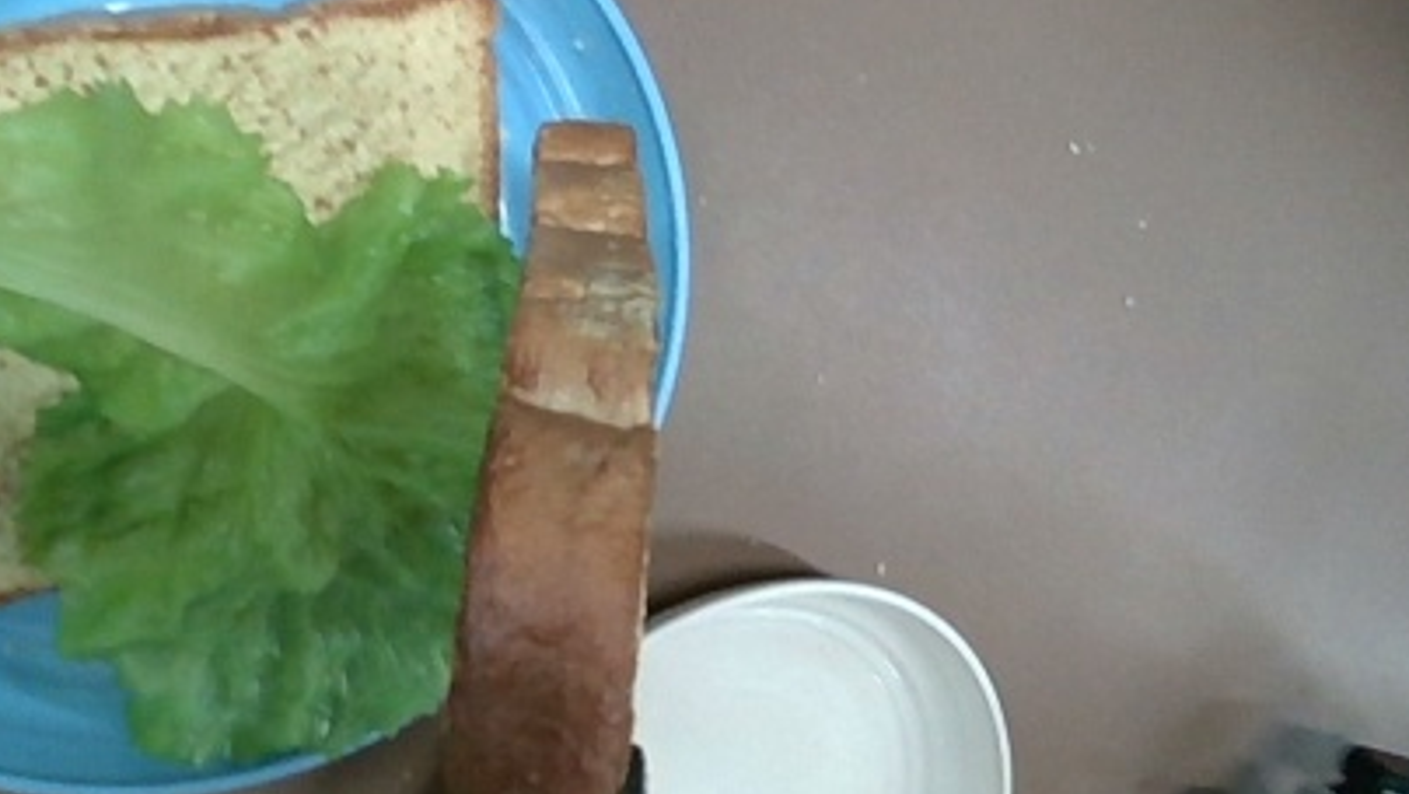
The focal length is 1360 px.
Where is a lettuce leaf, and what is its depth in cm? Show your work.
Position in the image: (246, 505)
Endpoints: (20, 505), (488, 225)
Size in the image = sqrt((488 - 20)^2 + (505 - 225)^2) = 545 px
Actual size: about 9.9 cm
Depth = focal length * actual size / size in the image = 1360 * 9.9 / 545 = 24.7 cm
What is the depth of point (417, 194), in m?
0.254
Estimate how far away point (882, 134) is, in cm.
35.6
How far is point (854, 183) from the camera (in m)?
0.356
